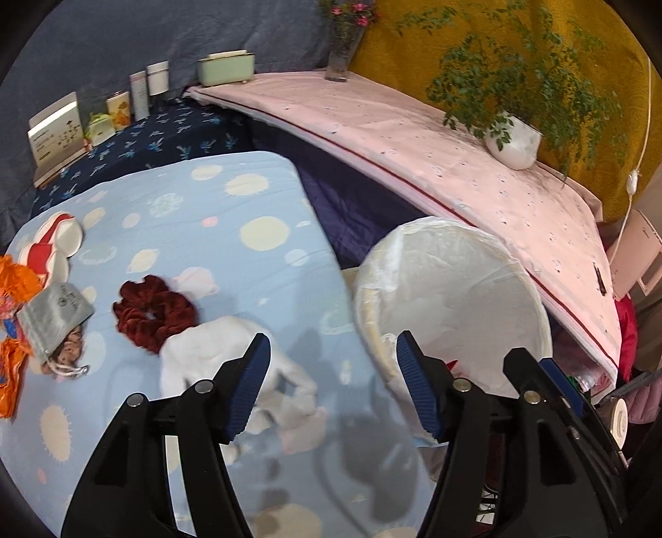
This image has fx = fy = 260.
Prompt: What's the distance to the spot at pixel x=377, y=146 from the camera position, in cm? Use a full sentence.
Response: The z-distance from the camera to the spot at pixel x=377, y=146 is 37.4 cm.

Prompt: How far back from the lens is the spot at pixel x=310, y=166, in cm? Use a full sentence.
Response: The distance from the camera to the spot at pixel x=310, y=166 is 66.6 cm.

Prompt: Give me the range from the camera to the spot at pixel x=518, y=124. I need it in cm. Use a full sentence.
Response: The estimated depth of the spot at pixel x=518, y=124 from the camera is 42.4 cm.

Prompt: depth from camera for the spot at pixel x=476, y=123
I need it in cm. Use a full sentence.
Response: The z-distance from the camera to the spot at pixel x=476, y=123 is 49.3 cm.

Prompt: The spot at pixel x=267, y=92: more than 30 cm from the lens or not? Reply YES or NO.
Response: YES

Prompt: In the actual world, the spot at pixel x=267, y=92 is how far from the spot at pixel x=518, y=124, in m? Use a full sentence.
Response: The real-world distance between the spot at pixel x=267, y=92 and the spot at pixel x=518, y=124 is approximately 0.691 m.

